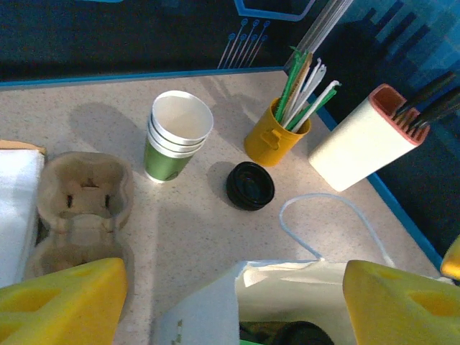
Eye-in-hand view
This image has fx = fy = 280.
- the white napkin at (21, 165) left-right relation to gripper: left
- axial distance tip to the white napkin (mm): 255
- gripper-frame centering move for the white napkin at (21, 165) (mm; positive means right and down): (-279, 85)
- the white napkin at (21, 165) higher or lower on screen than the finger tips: higher
